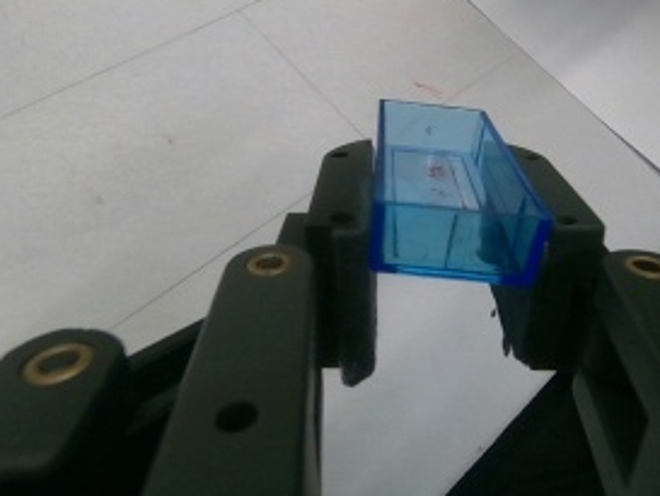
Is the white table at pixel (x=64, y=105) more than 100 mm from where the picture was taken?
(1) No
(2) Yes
2
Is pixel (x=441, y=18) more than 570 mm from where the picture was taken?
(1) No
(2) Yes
1
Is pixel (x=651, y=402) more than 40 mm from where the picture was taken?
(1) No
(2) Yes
2
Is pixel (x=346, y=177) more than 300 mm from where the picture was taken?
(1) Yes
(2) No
2
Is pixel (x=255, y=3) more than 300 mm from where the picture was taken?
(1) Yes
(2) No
2
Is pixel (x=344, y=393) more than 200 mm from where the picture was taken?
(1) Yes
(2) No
2
